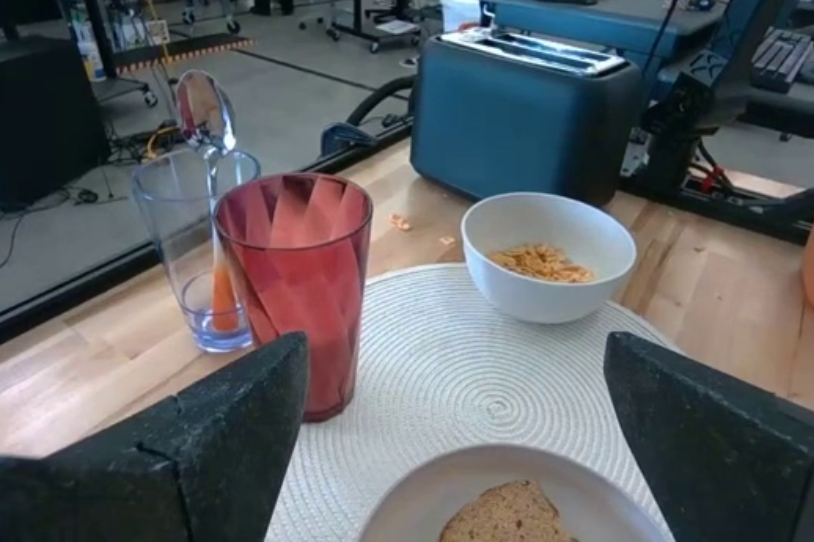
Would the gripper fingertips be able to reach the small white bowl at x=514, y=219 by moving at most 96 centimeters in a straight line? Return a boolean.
True
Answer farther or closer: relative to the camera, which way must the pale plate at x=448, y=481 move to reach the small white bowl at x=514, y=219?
farther
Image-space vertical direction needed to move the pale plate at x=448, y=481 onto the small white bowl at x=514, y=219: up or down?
up
